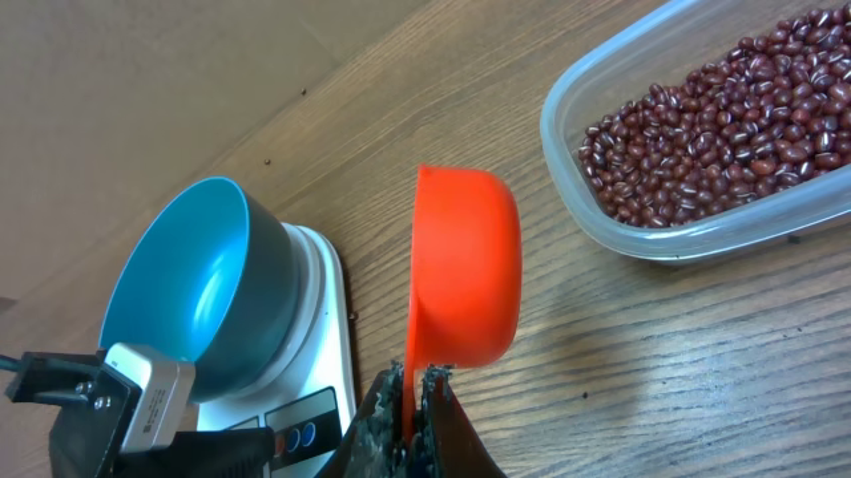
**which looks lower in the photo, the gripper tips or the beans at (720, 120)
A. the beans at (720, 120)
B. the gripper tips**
B. the gripper tips

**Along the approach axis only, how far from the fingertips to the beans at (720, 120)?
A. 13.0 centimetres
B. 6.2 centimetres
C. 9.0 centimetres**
A. 13.0 centimetres

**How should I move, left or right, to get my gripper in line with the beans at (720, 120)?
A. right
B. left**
A. right

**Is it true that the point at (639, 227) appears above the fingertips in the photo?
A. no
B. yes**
B. yes

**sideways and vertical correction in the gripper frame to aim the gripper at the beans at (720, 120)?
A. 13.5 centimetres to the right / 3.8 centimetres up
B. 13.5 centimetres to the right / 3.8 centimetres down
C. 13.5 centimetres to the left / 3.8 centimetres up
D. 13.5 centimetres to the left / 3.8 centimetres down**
A. 13.5 centimetres to the right / 3.8 centimetres up

